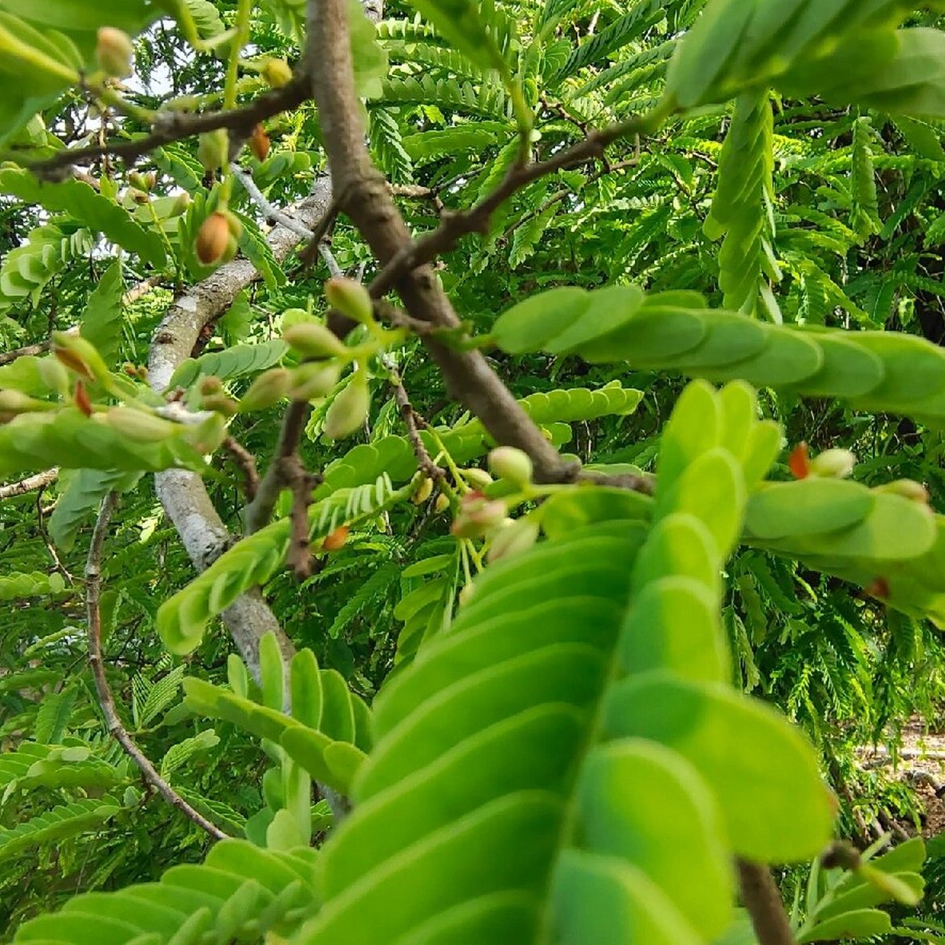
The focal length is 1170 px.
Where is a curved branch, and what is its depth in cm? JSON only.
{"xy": [188, 485], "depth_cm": 44.8}
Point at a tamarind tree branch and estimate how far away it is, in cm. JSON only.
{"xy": [106, 688], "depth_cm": 44.6}
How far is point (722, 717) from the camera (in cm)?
14.8
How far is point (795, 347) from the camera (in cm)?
20.1
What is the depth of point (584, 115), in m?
0.472
